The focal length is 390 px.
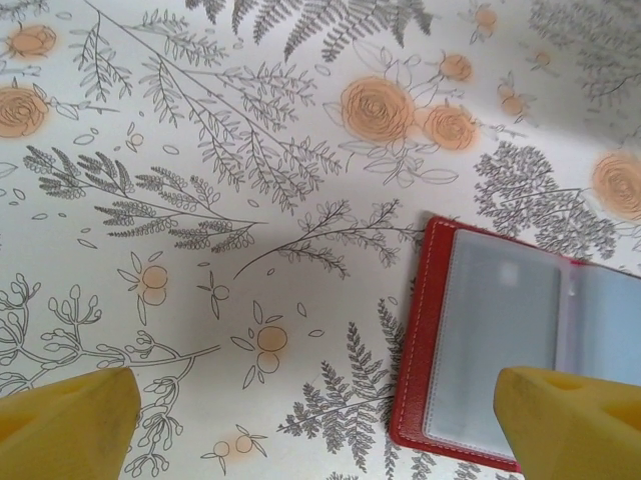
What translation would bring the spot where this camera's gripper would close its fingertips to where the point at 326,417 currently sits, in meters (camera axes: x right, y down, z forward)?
(-0.001, 0.041, 0.073)

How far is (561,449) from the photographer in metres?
0.076

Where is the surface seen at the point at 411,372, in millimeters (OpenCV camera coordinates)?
(38, 58, 170)

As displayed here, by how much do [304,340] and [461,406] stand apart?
7.4 centimetres

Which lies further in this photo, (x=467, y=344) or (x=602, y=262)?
(x=602, y=262)

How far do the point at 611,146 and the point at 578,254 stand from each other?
7.3 centimetres

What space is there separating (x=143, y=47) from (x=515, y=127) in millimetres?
204

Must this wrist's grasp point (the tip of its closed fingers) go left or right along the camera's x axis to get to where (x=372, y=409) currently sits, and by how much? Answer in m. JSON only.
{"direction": "right", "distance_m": 0.019}

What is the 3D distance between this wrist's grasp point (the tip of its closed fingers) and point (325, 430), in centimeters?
8.5

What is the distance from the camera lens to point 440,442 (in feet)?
0.539

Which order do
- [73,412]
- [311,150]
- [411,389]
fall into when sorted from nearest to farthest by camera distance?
[73,412] → [411,389] → [311,150]

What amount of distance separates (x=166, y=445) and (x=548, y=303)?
0.594ft

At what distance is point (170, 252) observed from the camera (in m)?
0.175

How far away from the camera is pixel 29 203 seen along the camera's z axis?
0.171 metres

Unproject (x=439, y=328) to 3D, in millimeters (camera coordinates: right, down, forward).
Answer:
(52, 40, 175)

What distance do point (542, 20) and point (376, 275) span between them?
0.198 metres

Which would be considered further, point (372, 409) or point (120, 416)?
point (372, 409)

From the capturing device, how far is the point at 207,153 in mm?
189

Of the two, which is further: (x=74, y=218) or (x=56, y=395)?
(x=74, y=218)

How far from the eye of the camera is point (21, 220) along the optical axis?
6.65 inches

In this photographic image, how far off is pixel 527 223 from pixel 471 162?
0.142 ft

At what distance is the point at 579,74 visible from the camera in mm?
234

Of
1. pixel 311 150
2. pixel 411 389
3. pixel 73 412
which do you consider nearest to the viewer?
pixel 73 412

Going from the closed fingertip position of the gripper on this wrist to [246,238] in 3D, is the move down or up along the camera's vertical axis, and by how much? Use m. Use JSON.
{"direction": "up", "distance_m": 0.035}

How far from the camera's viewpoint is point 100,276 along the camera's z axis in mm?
168

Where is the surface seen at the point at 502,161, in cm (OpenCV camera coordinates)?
(9.7, -4.3, 21.1)

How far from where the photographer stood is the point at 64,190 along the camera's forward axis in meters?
0.175
